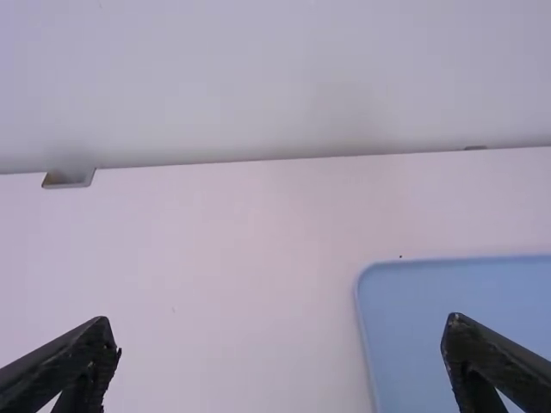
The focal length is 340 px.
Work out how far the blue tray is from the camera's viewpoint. 13.3 inches.
